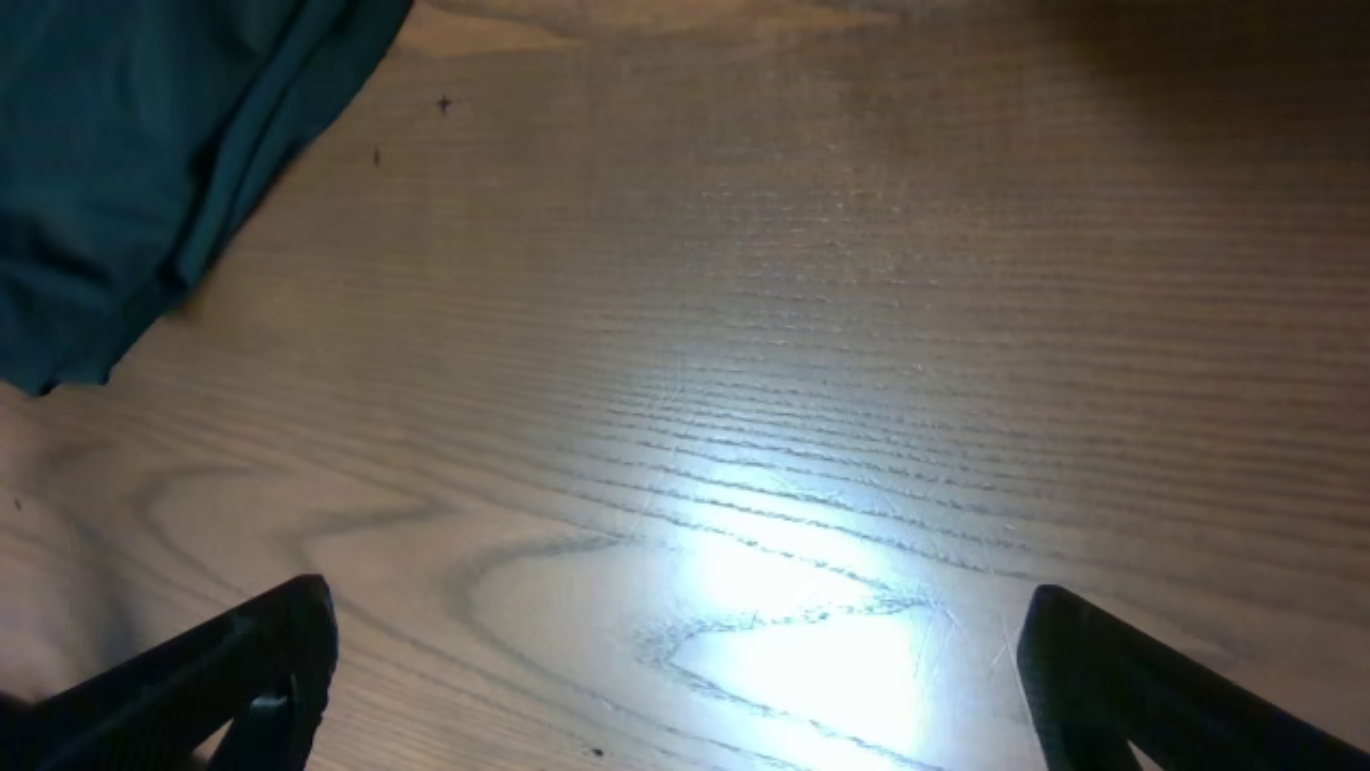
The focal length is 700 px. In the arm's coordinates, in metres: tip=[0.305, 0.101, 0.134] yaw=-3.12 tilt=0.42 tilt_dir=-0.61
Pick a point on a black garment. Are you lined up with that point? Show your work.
Black garment: pixel (168, 95)
Where the gripper would land: (829, 410)
Error right in the image ~ -0.280 m
Error up in the image ~ 0.117 m
Image right, in the arm's axes = (cos(yaw), sin(yaw)) = (cos(-3.12), sin(-3.12)) = (-1.000, -0.022)
Image up, in the arm's axes = (-sin(yaw), cos(yaw)) = (0.022, -1.000)
Move = error right * image right + error up * image up = -0.280 * (-1.000, -0.022) + 0.117 * (0.022, -1.000) = (0.283, -0.111) m
Goal = tip + move = (0.305, 0.101) + (0.283, -0.111) = (0.588, -0.010) m
Distance to move = sqrt(0.283**2 + (-0.111)**2) = 0.304 m
Lined up (within 0.02 m)? 0.304 >= 0.02, so no
